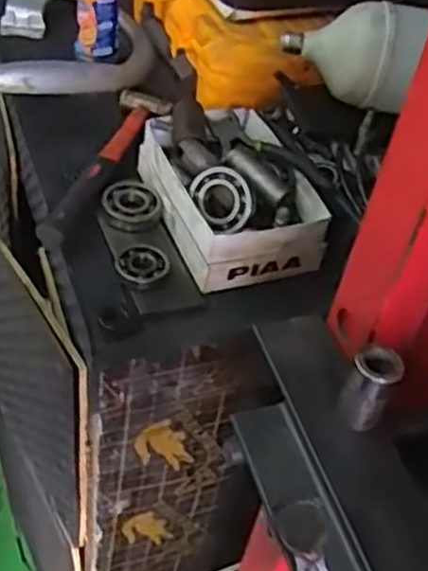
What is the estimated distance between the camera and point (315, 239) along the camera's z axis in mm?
772

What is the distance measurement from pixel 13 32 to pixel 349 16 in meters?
0.562

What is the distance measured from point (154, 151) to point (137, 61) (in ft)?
0.801

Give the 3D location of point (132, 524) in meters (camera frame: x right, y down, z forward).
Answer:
(-0.106, 0.302, 0.950)

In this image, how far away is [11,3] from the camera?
1.137 m

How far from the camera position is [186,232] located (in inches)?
30.38

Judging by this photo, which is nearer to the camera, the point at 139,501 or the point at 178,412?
the point at 178,412

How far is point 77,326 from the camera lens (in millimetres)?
752

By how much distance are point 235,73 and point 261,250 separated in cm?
27.2

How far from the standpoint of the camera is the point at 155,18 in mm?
1106

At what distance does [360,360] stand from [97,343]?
0.975 feet

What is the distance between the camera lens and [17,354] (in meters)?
0.897

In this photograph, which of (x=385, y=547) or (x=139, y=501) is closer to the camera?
(x=385, y=547)

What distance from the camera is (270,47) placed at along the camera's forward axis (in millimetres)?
880

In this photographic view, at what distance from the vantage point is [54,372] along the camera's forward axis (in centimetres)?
76.5

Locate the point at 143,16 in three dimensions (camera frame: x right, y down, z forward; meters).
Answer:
(-0.111, -0.428, 1.125)

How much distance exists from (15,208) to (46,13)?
1.140ft

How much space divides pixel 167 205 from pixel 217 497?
0.409m

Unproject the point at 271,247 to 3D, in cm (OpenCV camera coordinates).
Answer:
(5.7, -3.9, 75.0)

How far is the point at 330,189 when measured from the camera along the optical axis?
0.788 metres

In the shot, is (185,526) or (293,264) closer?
(293,264)

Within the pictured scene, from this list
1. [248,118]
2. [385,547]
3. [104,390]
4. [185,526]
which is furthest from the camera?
[185,526]

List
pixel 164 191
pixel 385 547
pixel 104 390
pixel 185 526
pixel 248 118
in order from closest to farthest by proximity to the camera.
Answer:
pixel 385 547, pixel 104 390, pixel 164 191, pixel 248 118, pixel 185 526
